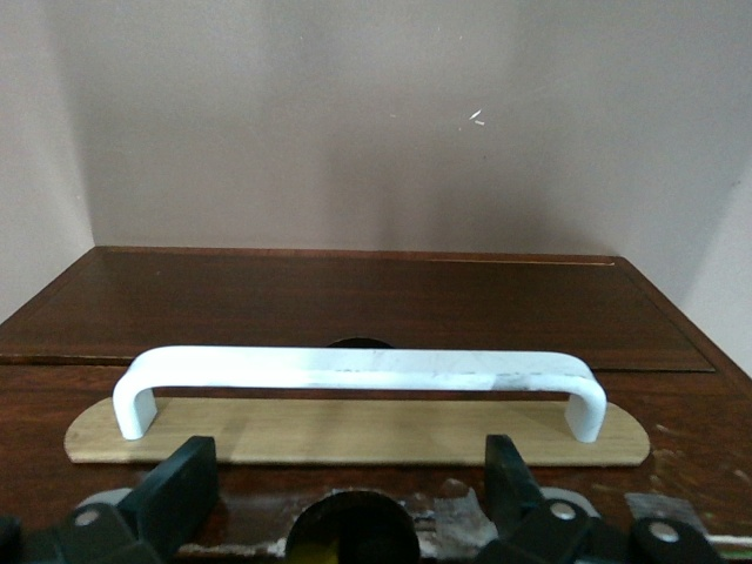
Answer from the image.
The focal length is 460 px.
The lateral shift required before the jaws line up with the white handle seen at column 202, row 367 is 0.046 meters left.
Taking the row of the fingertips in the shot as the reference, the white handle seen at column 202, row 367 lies above it.
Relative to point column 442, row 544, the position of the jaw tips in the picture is higher.
